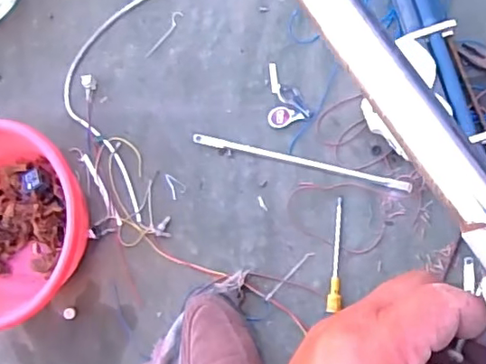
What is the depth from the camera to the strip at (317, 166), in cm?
71.6
